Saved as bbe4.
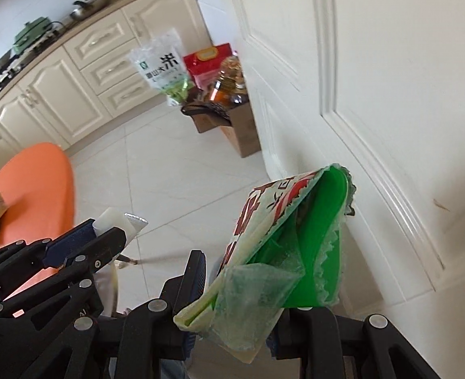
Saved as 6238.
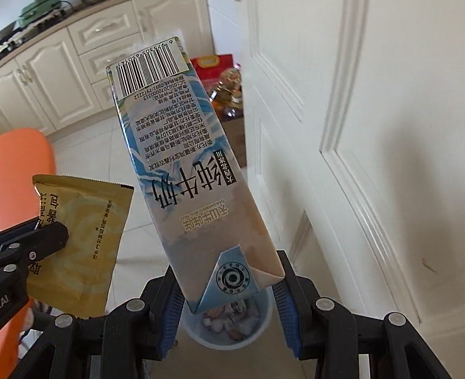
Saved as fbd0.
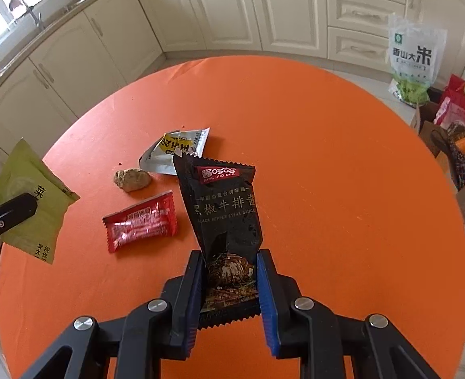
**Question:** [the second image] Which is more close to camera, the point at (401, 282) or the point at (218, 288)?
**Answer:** the point at (218, 288)

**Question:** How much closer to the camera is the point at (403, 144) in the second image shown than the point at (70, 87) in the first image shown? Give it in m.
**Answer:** 1.060 m

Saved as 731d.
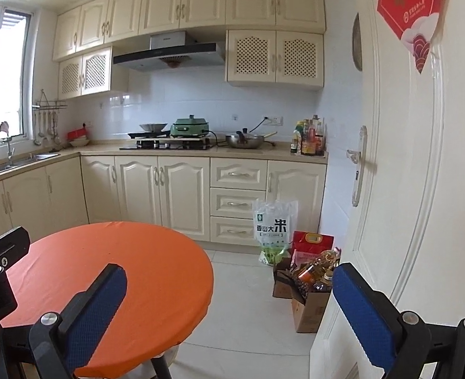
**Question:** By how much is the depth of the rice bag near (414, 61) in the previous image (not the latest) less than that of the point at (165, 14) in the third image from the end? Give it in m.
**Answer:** 0.272 m

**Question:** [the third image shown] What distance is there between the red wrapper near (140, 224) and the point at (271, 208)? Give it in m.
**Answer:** around 0.109 m

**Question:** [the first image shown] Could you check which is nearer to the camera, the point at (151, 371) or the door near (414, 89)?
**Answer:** the point at (151, 371)

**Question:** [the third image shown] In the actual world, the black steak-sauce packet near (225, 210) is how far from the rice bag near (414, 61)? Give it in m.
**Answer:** around 1.299 m

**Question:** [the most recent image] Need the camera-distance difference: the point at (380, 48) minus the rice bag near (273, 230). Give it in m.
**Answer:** around -1.211 m

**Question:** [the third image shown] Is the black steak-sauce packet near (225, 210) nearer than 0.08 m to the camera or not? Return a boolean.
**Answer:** false

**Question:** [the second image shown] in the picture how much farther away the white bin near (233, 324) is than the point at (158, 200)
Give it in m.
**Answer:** around 0.653 m

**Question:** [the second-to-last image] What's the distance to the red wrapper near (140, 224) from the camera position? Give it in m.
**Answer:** around 0.200 m

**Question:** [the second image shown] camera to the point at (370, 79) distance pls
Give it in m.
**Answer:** around 0.175 m

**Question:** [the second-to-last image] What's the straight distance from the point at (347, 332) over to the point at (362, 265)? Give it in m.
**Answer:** around 0.102 m

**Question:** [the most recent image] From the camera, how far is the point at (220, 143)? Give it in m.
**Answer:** around 1.996 m

